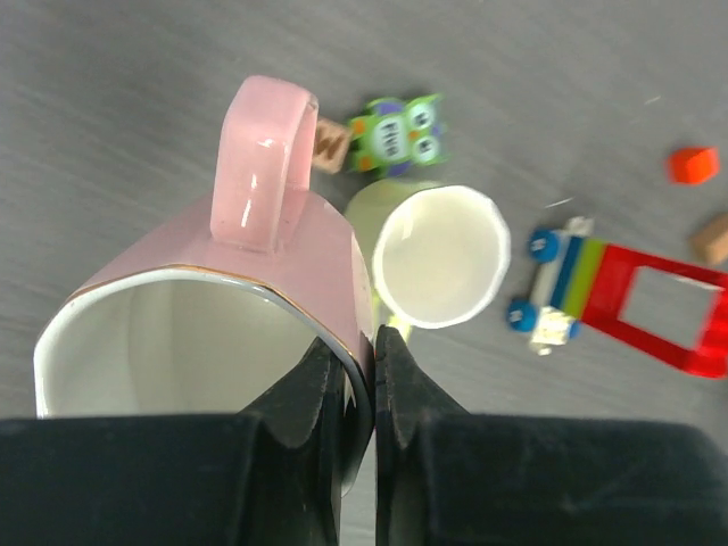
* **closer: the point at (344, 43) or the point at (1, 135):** the point at (1, 135)
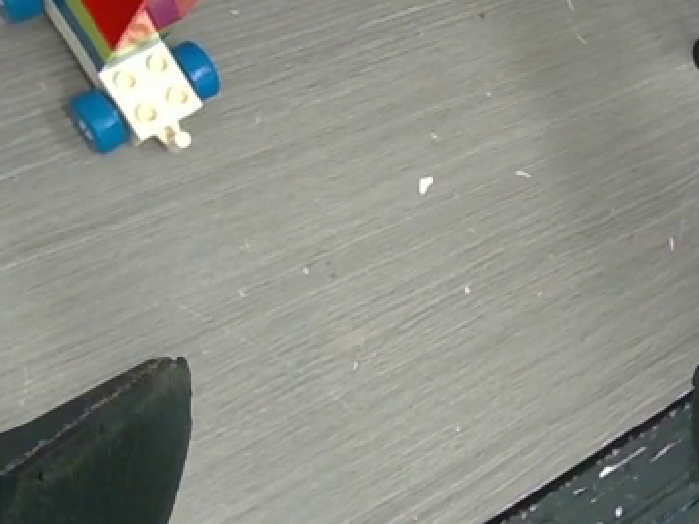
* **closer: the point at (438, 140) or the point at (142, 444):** the point at (142, 444)
